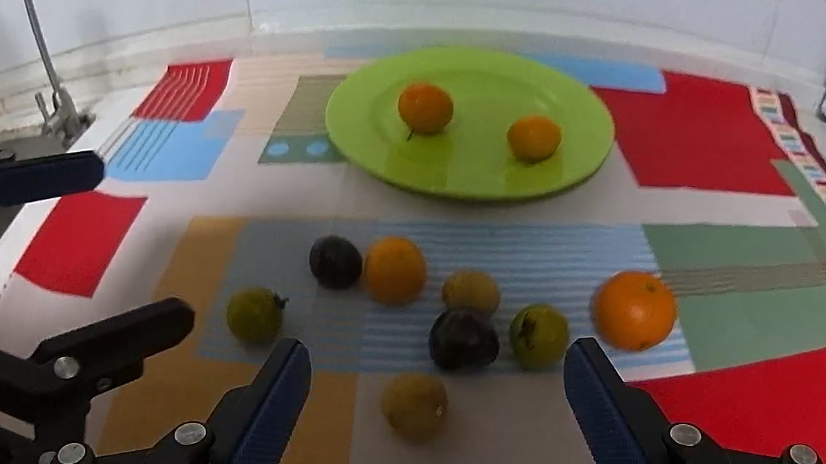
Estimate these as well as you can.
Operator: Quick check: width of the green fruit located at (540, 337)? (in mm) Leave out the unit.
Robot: 26
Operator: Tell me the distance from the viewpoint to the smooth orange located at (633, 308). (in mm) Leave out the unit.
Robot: 187
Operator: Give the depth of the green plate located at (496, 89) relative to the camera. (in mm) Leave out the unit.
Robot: 375
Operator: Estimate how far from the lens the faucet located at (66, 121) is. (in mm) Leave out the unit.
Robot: 354
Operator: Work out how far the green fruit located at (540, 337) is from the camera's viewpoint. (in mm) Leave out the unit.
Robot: 184
